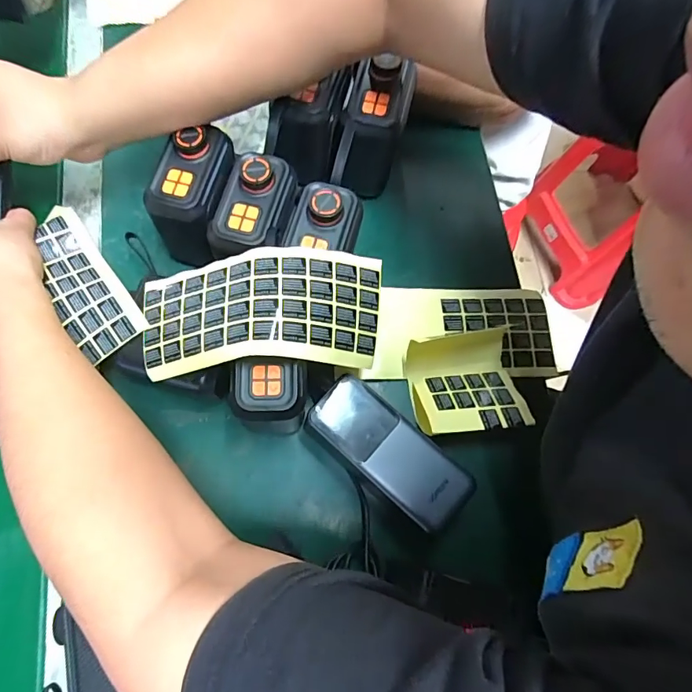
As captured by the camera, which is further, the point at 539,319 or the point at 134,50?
the point at 539,319

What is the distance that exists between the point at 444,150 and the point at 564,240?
34.21 inches

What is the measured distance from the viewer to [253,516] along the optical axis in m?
0.356

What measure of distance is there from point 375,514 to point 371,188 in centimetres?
30.0

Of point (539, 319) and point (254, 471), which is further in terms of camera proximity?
point (539, 319)

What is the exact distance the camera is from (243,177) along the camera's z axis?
344 mm

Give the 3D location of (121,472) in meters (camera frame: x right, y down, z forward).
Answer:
(-0.112, 0.063, 0.204)

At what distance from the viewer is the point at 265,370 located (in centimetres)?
30.4

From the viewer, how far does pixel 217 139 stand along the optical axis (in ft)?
1.190

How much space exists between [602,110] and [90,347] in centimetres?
36.1

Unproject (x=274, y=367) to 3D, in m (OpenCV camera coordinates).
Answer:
(-0.051, 0.016, 0.305)

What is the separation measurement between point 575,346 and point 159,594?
1.349 meters

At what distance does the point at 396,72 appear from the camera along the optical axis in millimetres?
390

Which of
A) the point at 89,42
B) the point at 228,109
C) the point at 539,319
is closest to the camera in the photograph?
the point at 228,109

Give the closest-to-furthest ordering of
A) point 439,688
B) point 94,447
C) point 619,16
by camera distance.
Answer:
1. point 439,688
2. point 94,447
3. point 619,16

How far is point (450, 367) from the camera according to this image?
0.410 meters

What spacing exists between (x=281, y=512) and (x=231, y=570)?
0.170 metres

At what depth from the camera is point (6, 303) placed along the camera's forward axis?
0.260 m

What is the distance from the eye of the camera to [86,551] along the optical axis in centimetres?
17.6

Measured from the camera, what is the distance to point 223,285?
12.65 inches

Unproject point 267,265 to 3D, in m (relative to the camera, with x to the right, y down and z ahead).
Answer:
(-0.058, -0.056, 0.321)

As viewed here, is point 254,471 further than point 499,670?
Yes

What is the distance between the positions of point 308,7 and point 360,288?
0.182 meters
